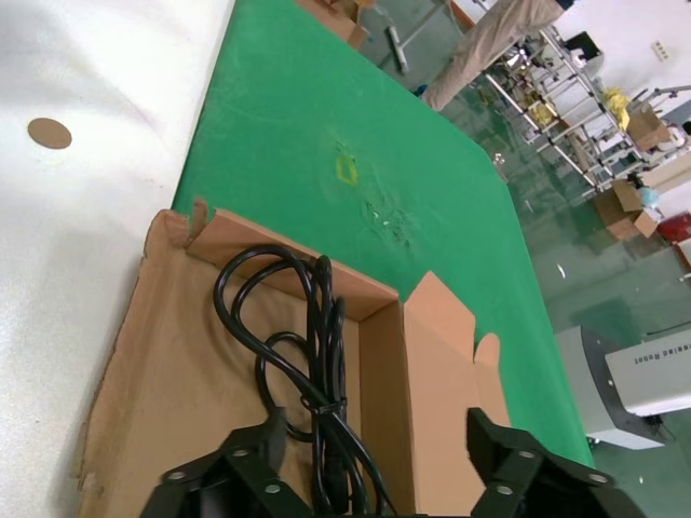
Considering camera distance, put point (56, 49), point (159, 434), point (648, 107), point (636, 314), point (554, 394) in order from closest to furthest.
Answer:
1. point (159, 434)
2. point (56, 49)
3. point (554, 394)
4. point (636, 314)
5. point (648, 107)

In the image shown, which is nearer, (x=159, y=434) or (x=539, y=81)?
(x=159, y=434)

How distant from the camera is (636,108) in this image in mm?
4399

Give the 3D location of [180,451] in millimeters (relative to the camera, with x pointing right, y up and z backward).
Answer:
(-99, -113, -250)

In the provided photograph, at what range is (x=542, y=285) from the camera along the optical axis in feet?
9.624

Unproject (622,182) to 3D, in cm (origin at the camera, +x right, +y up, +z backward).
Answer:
(309.8, 88.8, -472.6)

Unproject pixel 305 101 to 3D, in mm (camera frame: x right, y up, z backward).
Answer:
(-52, 195, -516)

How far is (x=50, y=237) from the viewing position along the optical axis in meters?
0.264

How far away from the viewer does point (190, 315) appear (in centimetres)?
29.2

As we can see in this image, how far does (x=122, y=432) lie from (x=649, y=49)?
567.9cm

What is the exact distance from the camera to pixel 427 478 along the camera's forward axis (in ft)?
0.995

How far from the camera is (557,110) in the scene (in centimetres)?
427.8

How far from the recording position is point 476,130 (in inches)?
142.20

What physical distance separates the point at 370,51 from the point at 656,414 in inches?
108.21

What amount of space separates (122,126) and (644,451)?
3364 mm

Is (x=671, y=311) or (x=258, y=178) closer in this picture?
(x=258, y=178)

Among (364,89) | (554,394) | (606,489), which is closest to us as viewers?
(606,489)

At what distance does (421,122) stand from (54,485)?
2.199ft

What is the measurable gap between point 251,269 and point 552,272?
325.3 cm

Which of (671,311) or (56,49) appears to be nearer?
(56,49)

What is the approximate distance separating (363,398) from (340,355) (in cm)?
8.7

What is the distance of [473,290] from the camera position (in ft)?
1.869

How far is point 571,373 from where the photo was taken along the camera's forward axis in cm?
199.1
